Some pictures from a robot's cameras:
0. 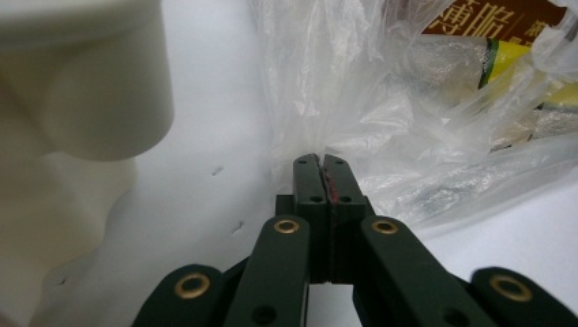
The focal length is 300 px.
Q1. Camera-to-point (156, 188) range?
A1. I'd say 9.8 centimeters.

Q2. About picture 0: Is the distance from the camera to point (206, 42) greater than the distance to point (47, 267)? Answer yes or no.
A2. Yes

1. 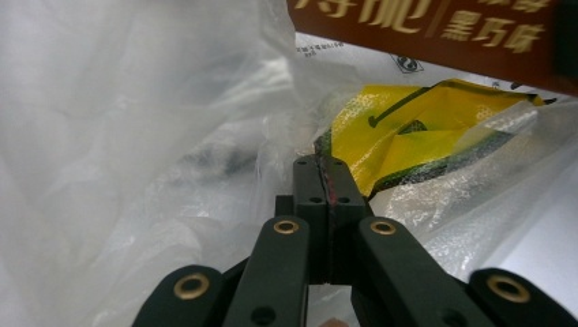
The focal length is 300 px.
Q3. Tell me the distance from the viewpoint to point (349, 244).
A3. It's roughly 7.6 centimeters from the lens.

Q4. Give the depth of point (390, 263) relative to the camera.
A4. 5.8 centimeters, roughly.

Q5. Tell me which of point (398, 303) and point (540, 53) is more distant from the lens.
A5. It's point (540, 53).

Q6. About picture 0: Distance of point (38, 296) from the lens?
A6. Approximately 7.6 centimeters.

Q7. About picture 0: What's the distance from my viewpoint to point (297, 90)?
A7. 11.5 centimeters or so.

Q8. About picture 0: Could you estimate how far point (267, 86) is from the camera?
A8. Close to 12.3 centimeters.

